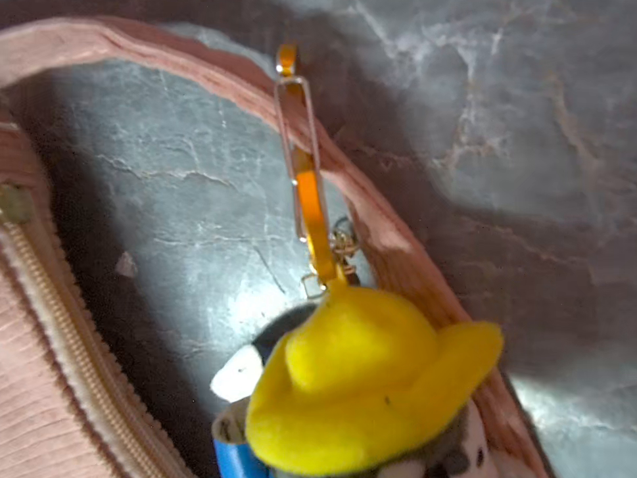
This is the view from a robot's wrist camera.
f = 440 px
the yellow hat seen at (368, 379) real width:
4.1cm
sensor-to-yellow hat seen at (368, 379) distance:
8.5cm
